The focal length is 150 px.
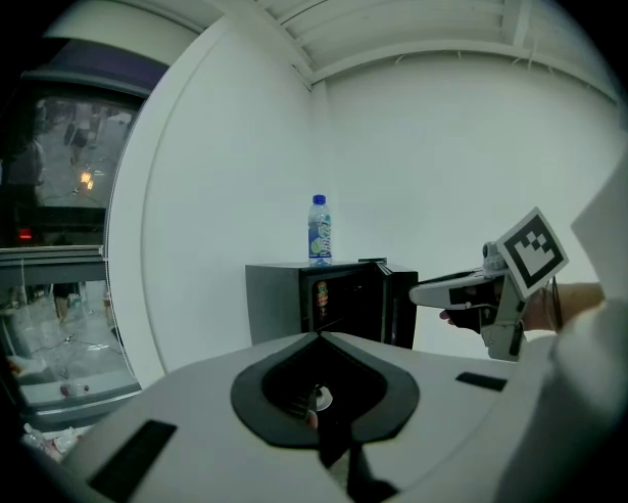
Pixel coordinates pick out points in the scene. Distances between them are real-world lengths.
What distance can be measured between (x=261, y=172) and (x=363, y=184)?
2.105 ft

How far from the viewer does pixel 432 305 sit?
157 millimetres

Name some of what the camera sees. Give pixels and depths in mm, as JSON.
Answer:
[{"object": "drink", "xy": [320, 295], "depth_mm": 589}]

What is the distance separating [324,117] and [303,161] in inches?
20.30

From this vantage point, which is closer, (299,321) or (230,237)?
(299,321)

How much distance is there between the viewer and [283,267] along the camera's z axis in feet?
1.187

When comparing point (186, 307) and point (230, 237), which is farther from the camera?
point (230, 237)

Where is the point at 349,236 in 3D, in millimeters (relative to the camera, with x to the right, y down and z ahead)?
(237, -99, 1000)

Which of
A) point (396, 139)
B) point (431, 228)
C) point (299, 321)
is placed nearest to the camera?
point (299, 321)

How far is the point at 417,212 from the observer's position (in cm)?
78.3

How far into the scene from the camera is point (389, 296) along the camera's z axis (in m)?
0.205

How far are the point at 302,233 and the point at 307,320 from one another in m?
0.661

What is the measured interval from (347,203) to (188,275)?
0.957 m

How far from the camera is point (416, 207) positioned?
78.5cm

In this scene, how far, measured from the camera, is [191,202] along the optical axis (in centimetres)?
42.1

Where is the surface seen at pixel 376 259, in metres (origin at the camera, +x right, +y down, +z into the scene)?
(0.236, 0.029, 0.557)

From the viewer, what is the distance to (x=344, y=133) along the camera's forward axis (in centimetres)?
100.6

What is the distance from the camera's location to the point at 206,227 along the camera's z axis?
468 millimetres
